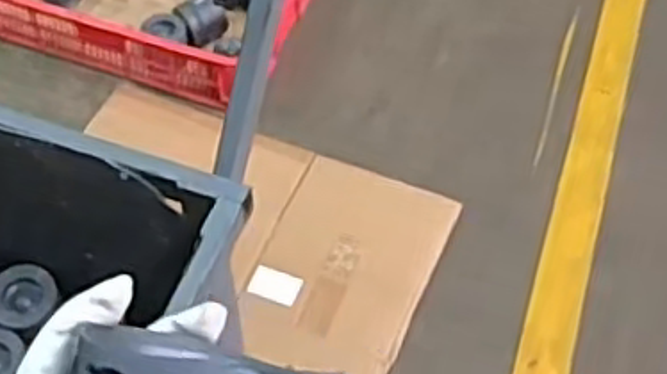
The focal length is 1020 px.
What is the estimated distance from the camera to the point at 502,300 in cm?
163.7

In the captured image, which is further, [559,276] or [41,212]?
[559,276]

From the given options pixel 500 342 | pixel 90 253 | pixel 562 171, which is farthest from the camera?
pixel 562 171

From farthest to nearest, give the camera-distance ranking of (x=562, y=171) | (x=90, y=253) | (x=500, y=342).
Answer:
(x=562, y=171) > (x=500, y=342) > (x=90, y=253)

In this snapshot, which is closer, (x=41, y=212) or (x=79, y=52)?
(x=41, y=212)

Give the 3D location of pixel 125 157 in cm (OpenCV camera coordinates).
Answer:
(-20.9, -3.0, 101.6)

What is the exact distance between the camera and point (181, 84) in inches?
73.70

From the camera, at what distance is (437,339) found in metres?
1.597

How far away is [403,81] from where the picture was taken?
182.6 cm

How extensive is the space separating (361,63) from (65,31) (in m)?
0.557

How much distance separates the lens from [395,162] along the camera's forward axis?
1.845 metres

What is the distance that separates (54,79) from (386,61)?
2.077 ft

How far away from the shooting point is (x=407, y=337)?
160.5cm

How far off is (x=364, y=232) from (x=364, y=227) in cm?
1.1

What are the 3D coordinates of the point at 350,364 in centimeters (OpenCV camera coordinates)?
(2.5, 26.8, 154.8)

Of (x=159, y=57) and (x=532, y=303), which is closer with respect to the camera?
(x=532, y=303)

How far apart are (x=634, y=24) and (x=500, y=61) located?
0.260 m

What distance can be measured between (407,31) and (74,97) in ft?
2.101

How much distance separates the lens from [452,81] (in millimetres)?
1809

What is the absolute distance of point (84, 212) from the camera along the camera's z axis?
119.9cm

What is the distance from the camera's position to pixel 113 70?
1888mm

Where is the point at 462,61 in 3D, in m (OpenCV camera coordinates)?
(0.231, -0.227, 1.891)

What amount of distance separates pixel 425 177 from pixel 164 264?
2.631ft
